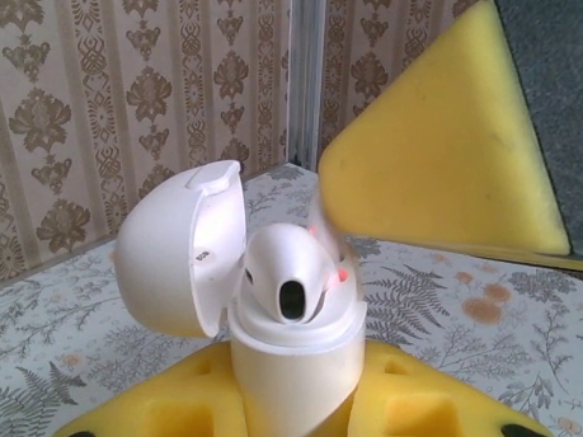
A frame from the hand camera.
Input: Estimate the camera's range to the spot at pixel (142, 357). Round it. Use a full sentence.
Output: The spot at pixel (142, 357) lies at roughly 18 inches from the camera.
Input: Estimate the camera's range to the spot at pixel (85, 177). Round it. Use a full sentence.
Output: The spot at pixel (85, 177) lies at roughly 24 inches from the camera.
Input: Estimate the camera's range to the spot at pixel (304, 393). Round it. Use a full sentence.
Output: The spot at pixel (304, 393) lies at roughly 3 inches from the camera.
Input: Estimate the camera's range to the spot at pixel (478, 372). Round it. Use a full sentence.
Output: The spot at pixel (478, 372) lies at roughly 18 inches from the camera.
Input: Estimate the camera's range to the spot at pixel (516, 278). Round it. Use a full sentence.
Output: The spot at pixel (516, 278) lies at roughly 23 inches from the camera.
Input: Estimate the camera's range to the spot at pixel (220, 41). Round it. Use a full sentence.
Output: The spot at pixel (220, 41) lies at roughly 27 inches from the camera.
